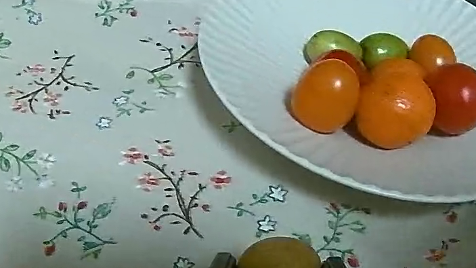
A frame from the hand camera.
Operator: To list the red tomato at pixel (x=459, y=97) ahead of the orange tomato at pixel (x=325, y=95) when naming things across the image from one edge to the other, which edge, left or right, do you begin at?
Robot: right
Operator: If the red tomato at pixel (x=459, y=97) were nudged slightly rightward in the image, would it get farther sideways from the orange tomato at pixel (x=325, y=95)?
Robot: yes
